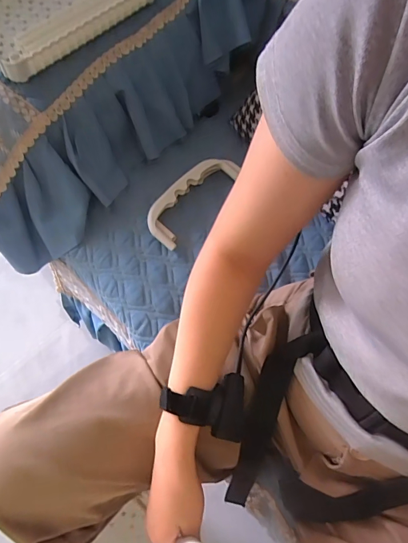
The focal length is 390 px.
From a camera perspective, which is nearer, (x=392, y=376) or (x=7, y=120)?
(x=392, y=376)

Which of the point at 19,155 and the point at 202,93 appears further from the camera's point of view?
the point at 202,93

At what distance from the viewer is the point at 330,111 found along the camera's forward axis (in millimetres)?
227

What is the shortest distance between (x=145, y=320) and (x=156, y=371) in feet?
0.512

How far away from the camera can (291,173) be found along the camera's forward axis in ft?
0.904

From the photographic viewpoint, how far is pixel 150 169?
70.0cm

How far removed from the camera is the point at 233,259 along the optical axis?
1.228 feet

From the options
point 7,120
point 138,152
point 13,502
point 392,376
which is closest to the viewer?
point 392,376

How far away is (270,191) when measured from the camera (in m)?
0.293

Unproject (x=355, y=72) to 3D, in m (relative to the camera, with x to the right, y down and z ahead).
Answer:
(0.071, -0.093, 0.200)

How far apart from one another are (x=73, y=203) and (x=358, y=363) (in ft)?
1.566

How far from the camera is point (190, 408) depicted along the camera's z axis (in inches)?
14.54

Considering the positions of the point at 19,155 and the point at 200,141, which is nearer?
the point at 19,155

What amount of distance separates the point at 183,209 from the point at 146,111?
18.4 centimetres

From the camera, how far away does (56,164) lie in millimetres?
614

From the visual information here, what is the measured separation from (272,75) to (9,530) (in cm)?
45.4

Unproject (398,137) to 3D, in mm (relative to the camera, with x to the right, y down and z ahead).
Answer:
(94, -64, 204)

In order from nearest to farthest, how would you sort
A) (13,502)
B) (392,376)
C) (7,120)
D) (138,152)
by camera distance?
(392,376), (13,502), (7,120), (138,152)

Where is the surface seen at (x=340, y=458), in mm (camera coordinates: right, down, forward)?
(134, 185, 380)

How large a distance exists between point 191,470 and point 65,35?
2.018 feet

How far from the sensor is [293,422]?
0.426 m

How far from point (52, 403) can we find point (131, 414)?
0.279 feet

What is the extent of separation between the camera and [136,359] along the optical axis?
1.502ft
